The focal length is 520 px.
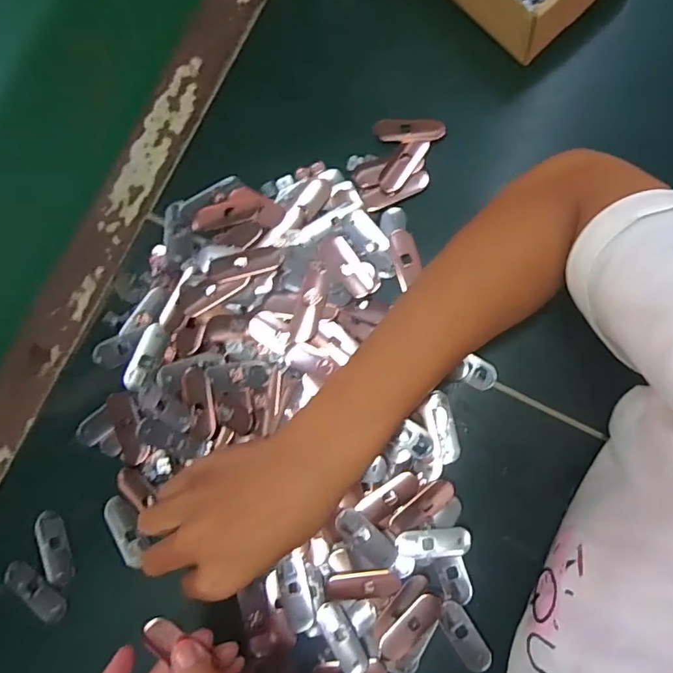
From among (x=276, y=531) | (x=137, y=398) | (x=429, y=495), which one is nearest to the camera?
(x=276, y=531)

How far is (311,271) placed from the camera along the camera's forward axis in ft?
1.24

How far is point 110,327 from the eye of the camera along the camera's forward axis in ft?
1.35

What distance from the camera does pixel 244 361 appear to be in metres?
0.37

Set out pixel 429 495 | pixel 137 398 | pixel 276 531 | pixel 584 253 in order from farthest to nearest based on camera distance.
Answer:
pixel 137 398, pixel 429 495, pixel 276 531, pixel 584 253

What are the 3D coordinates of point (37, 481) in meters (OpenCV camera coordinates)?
(-0.200, 0.103, 0.402)

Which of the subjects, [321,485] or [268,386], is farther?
[268,386]

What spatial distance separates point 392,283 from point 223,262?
0.389 ft

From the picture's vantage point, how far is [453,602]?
0.34 metres

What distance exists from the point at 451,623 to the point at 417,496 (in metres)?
0.09

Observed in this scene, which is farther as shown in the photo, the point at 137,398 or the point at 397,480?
the point at 137,398

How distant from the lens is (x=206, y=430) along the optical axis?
0.37m

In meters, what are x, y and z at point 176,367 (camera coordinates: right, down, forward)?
(-0.105, 0.023, 0.388)

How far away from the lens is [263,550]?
0.953ft

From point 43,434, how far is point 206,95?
274 mm

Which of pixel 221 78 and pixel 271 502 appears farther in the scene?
pixel 221 78

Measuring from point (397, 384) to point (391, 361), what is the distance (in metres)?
0.01

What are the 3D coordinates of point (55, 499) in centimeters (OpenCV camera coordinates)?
(-18.7, 11.4, 39.8)

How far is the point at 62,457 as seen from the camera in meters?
0.40

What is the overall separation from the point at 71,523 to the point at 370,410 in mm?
237

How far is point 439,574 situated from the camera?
0.34 metres

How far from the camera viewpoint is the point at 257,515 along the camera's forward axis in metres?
0.29

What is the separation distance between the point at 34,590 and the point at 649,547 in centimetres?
39.6
